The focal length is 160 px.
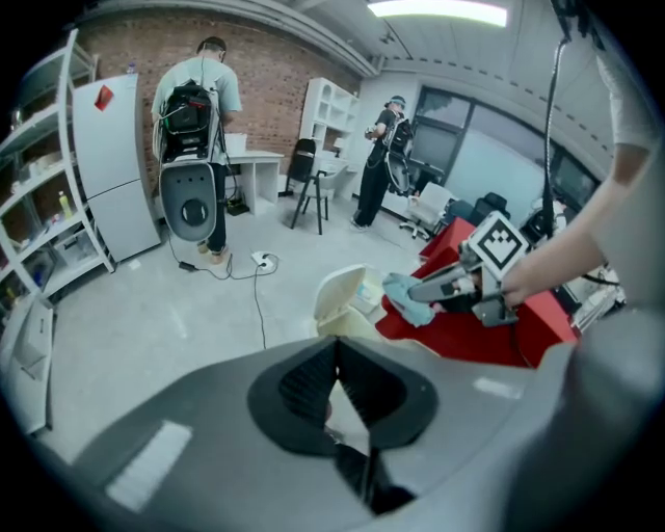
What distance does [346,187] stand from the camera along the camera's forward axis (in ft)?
9.589

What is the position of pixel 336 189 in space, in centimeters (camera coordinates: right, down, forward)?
(5.6, -144.8, 306.8)

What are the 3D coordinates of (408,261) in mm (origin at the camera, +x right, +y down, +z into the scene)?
(893, 16, 1757)

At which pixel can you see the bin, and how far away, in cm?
(347, 303), 61.8 cm

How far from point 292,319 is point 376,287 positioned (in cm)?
71.7

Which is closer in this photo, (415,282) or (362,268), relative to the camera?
(415,282)

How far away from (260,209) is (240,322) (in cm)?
149.3

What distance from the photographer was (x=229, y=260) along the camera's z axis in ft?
3.836

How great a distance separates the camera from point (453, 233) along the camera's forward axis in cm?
43.4

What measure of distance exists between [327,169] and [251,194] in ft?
3.720

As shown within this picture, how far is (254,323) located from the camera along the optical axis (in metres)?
0.845

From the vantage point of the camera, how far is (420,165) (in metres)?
2.510

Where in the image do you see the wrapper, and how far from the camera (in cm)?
(407,299), 26.1 cm

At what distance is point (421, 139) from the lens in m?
2.268

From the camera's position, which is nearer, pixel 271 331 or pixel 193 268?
pixel 271 331

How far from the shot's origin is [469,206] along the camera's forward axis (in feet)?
6.279

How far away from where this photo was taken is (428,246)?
87.8cm

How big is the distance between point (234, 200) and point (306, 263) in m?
1.486

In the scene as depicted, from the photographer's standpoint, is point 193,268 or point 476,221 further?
point 476,221
